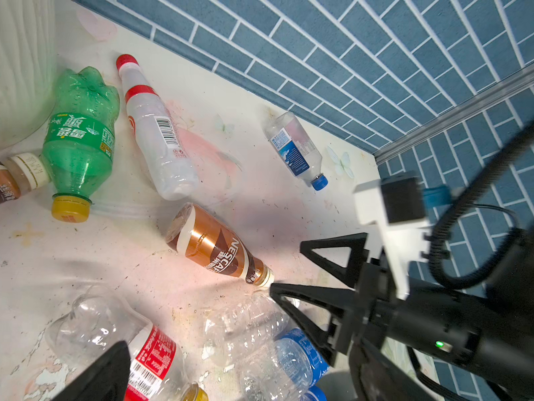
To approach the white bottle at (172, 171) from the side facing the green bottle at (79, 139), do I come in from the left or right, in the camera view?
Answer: left
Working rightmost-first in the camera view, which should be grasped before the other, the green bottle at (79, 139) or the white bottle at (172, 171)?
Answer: the white bottle
